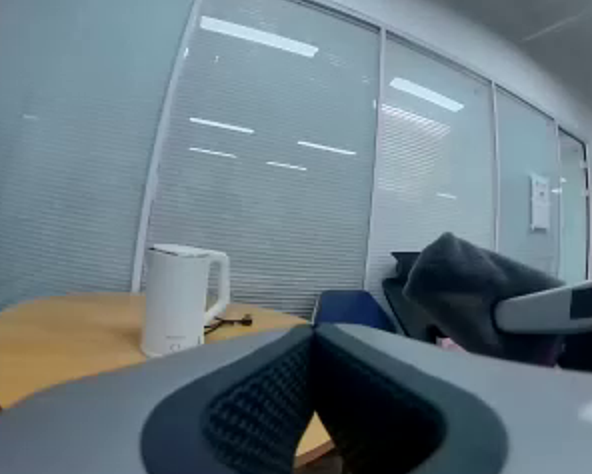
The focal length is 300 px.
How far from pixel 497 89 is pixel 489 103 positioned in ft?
0.694

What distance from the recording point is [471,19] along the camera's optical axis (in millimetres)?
1848

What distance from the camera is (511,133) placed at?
2000mm

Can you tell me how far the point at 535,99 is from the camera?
2.150 metres

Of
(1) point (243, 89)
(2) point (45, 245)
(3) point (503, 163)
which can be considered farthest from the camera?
(3) point (503, 163)

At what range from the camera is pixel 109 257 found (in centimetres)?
119.7

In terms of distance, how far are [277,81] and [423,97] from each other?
97.3 cm

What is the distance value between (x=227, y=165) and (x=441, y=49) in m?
1.703

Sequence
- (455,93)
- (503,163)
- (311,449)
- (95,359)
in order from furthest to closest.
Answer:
(503,163) > (455,93) > (95,359) > (311,449)

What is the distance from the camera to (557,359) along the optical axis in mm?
185

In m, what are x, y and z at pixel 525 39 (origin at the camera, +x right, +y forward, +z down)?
(2.301, 2.109, -1.912)

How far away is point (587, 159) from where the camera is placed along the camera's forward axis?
2584mm

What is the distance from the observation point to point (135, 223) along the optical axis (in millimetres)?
1224

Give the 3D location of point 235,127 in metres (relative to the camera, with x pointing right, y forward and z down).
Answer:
(-0.292, 1.336, -0.507)

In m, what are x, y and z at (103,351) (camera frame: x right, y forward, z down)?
(-0.441, 0.639, 0.274)

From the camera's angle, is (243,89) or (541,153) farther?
(541,153)

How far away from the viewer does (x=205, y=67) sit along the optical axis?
1269 mm

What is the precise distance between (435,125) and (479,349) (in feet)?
6.113

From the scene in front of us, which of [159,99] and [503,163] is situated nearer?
[159,99]

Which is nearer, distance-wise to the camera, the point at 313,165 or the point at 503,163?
the point at 313,165

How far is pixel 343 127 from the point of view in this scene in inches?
59.37

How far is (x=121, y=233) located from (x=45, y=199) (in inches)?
14.42

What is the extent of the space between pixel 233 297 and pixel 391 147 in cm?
115.9
